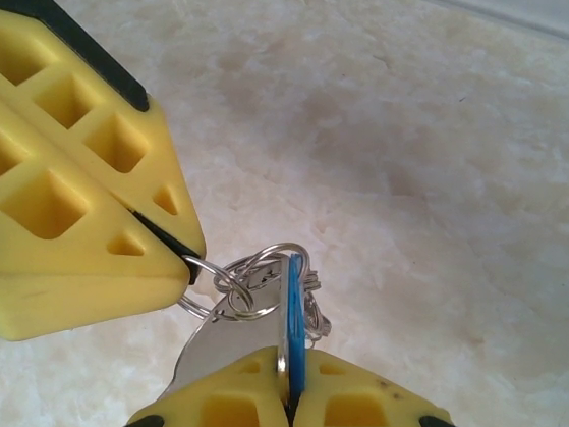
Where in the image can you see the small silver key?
[283, 328]

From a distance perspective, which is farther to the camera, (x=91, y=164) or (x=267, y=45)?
(x=267, y=45)

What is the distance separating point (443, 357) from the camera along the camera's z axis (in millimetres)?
299

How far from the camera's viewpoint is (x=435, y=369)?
0.295 meters

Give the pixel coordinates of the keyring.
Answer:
(212, 268)

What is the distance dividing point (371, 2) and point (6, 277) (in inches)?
21.33

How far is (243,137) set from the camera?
1.396 ft

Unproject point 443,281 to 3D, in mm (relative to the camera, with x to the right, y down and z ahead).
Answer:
(131, 56, 326)

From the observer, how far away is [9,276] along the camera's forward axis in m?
0.062

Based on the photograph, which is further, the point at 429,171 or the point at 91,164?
the point at 429,171

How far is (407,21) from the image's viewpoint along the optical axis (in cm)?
47.8

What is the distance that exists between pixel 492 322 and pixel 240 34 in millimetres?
428

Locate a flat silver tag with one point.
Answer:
(215, 343)

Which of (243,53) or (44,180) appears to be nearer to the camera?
(44,180)

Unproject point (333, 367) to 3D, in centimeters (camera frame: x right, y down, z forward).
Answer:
(1.0, 3.1, 8.1)

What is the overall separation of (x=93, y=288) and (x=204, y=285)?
0.285 meters

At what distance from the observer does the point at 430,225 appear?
0.351m

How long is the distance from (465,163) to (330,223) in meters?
0.142

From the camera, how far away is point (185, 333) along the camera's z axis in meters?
0.332

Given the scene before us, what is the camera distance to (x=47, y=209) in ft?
0.245
